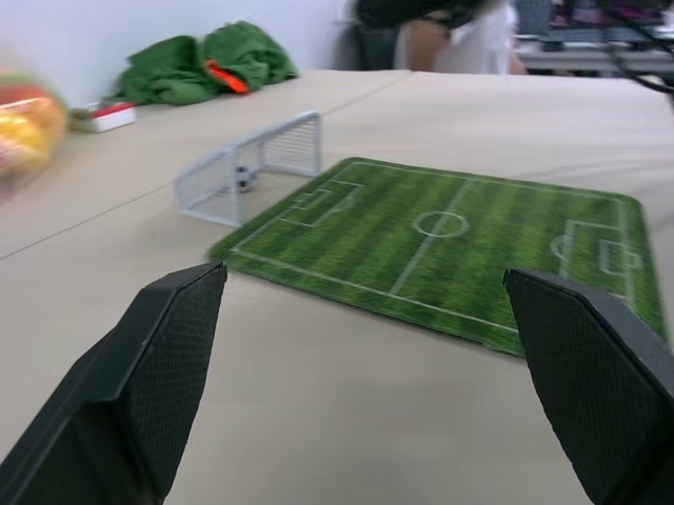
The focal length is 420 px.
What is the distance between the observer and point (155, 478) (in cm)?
6.4

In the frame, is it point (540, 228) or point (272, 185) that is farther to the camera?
point (272, 185)

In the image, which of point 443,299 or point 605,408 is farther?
point 443,299

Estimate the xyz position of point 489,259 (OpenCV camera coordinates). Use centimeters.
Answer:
(8.6, 0.3, 23.4)

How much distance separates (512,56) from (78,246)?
3.643 feet

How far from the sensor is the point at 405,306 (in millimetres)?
203

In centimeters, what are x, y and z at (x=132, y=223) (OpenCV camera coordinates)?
(-15.0, -2.3, 30.3)

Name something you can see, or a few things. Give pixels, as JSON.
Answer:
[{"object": "goal", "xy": [251, 167]}]

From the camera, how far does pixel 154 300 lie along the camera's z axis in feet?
0.23

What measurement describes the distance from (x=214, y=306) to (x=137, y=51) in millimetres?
776

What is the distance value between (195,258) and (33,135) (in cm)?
27.4

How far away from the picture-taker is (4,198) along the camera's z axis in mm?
350

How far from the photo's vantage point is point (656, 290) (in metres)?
0.20

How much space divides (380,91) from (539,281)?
636 millimetres

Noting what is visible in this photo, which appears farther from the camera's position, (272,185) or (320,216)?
(272,185)

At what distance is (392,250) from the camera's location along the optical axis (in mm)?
249

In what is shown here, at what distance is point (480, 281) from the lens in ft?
0.71

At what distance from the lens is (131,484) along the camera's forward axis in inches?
2.41
